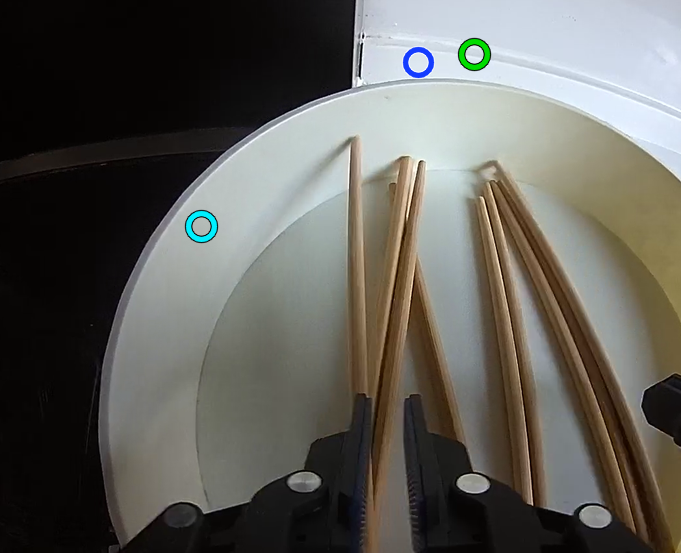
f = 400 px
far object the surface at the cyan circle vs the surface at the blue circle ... The surface at the blue circle.
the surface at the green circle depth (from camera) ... 0.265 m.
